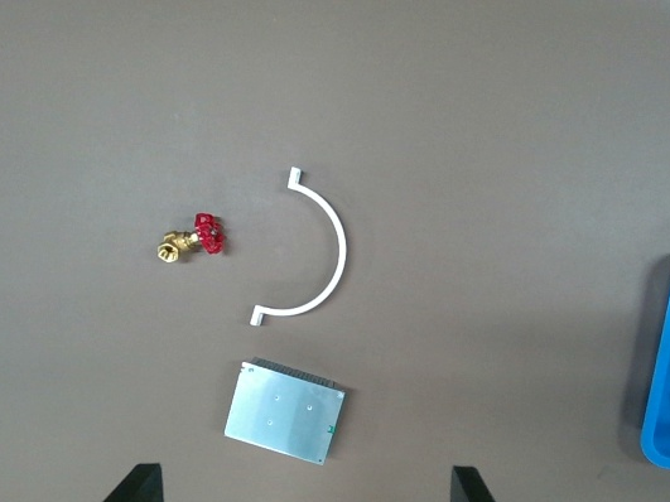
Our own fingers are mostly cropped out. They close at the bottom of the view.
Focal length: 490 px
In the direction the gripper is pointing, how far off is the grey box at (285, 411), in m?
Something like 0.429 m.
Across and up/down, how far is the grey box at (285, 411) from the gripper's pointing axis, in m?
You'd move 0.054 m to the left and 0.103 m down.
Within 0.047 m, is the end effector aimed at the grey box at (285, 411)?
no
